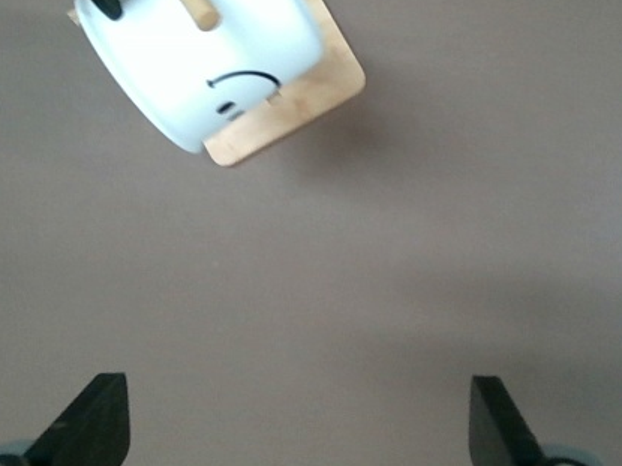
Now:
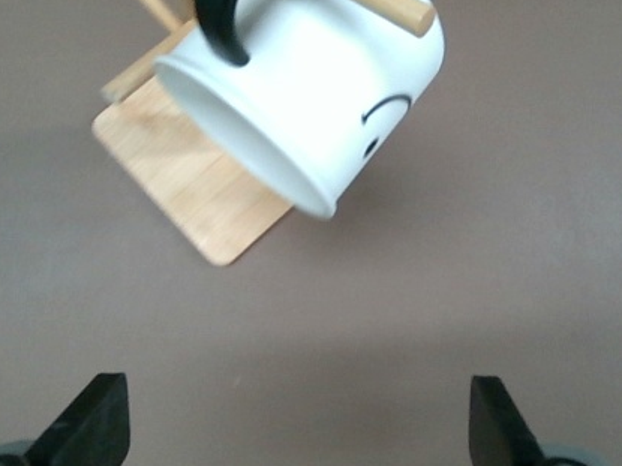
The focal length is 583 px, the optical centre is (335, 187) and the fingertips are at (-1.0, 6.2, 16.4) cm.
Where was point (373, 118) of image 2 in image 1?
[223, 85]
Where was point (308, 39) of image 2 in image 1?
[171, 10]
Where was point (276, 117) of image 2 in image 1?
[133, 68]
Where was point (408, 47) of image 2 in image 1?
[267, 31]
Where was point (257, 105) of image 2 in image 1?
[118, 57]
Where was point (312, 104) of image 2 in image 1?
[164, 63]
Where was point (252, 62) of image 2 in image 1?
[124, 19]
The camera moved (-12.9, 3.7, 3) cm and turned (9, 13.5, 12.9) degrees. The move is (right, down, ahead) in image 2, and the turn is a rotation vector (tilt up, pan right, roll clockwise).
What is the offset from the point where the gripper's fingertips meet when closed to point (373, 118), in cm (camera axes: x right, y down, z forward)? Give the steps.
In image 1: (223, 85)
Lens distortion: small
With the camera's turn undone = (223, 85) rotated by (-9, -13.5, -12.9) degrees = (63, 218)
Shift in x = 63 - 373 = -310 px
Pixels from centre = 63 - 335 = -272 px
Depth = (focal length * move right - pixels from centre * move ahead) / shift = (583 * (-12.9) - (-272) * 3) / (-310) = (-7520.7 - (-816)) / (-310) = -6704.7 / (-310) = 21.6 cm
Right of the camera = (x - centre x) * depth / focal length = (373 - 335) * 21.6 / 583 = 1.4 cm
Down from the camera = (y - centre y) * depth / focal length = (118 - 187) * 21.6 / 583 = -2.6 cm
From the fingertips = (right, down, depth) - fingertips = (1.4, -2.6, 21.6) - (-1.0, 6.2, 16.4) = (2.4, -8.8, 5.2) cm
Would the fingertips close on that exact spot? no
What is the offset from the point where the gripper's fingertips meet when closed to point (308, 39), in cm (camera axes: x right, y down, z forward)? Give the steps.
In image 1: (171, 10)
Lens distortion: small
With the camera's turn undone = (171, 10) rotated by (-9, -13.5, -12.9) degrees = (-11, 152)
Shift in x = -11 - 308 = -319 px
Pixels from centre = -11 - 335 = -346 px
Depth = (focal length * move right - pixels from centre * move ahead) / shift = (583 * (-12.9) - (-346) * 3) / (-319) = (-7520.7 - (-1038)) / (-319) = -6482.7 / (-319) = 20.3 cm
Right of the camera = (x - centre x) * depth / focal length = (308 - 335) * 20.3 / 583 = -0.9 cm
Down from the camera = (y - centre y) * depth / focal length = (39 - 187) * 20.3 / 583 = -5.2 cm
From the fingertips = (right, down, depth) - fingertips = (-0.9, -5.2, 20.3) - (-1.0, 6.2, 16.4) = (0.1, -11.4, 3.9) cm
Would the fingertips close on that exact spot? no
